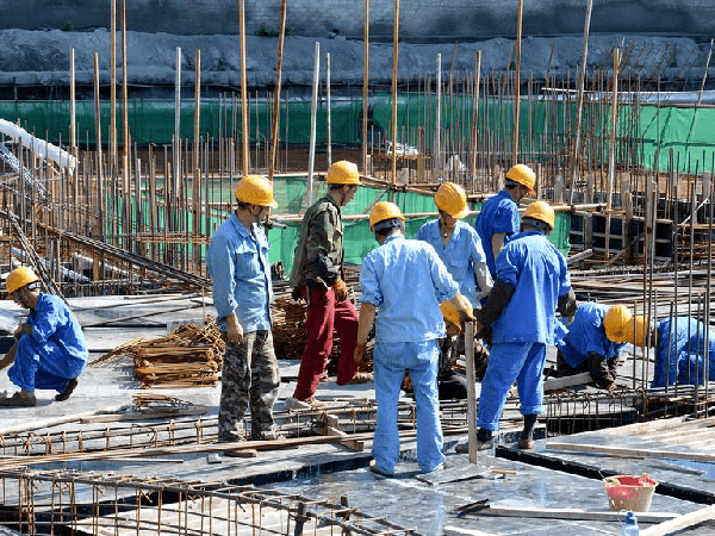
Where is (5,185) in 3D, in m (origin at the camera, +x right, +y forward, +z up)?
(-3.72, 15.47, 0.88)

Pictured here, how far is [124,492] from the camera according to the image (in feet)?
24.4

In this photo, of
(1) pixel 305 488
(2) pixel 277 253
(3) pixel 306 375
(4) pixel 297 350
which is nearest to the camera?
(1) pixel 305 488

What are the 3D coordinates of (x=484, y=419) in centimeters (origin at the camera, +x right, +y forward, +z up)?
(72, 834, -86)

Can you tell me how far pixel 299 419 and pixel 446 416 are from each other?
920mm

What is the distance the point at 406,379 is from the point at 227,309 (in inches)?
84.5

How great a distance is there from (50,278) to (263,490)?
5.83m

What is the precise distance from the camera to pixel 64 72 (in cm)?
3409

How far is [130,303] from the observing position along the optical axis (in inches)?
520

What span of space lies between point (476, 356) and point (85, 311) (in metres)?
4.15

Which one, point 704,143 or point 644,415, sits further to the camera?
point 704,143

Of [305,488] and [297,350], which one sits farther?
[297,350]

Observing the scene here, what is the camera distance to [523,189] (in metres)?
9.89

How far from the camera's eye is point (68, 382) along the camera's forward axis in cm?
972

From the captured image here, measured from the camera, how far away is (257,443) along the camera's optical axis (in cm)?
821

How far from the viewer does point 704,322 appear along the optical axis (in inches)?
357

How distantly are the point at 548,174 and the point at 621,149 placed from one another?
1.22m

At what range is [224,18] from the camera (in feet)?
132

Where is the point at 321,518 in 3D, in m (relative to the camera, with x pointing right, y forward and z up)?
(-0.16, 6.51, -1.11)

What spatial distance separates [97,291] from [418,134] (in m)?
8.75

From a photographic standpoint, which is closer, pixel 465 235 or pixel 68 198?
pixel 465 235

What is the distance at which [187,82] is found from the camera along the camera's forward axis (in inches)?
1381

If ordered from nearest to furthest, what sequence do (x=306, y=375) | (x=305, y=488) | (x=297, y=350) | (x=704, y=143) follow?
(x=305, y=488), (x=306, y=375), (x=297, y=350), (x=704, y=143)
